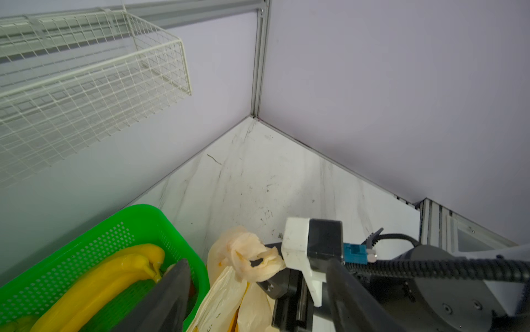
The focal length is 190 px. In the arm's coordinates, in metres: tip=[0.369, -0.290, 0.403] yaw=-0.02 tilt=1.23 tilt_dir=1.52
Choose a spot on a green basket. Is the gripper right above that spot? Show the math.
Green basket: at (137, 207)
Spot straight below the gripper: below the image
Gap right in the image ~ -0.244 m
Gap up in the image ~ 0.192 m
Image right, in the arm's axes = (cos(yaw), sin(yaw)) = (cos(-0.02), sin(-0.02)) = (1.000, -0.020)
Image up, in the arm's axes = (-sin(yaw), cos(yaw)) = (0.020, 1.000)
Move = gap right * image right + gap up * image up = -0.244 * (1.000, -0.020) + 0.192 * (0.020, 1.000) = (-0.240, 0.197) m
New position = tip + move = (0.369, -0.290) + (-0.240, 0.197) = (0.129, -0.093) m
Length of the move = sqrt((-0.240)**2 + 0.197**2) = 0.310 m
Lined up (within 0.02 m)? 0.310 >= 0.02, so no
